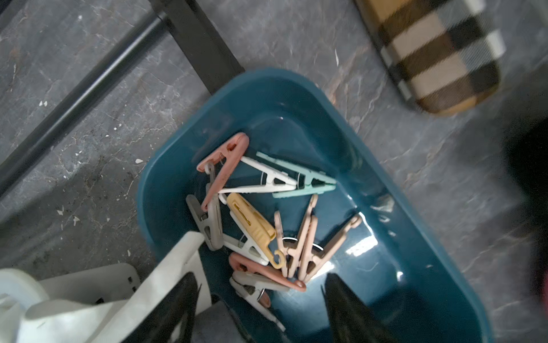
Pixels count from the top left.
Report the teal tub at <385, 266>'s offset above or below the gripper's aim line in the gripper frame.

2.6 in down

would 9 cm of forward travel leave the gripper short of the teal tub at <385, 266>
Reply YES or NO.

NO

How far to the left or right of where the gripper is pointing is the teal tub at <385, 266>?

4.4 in right

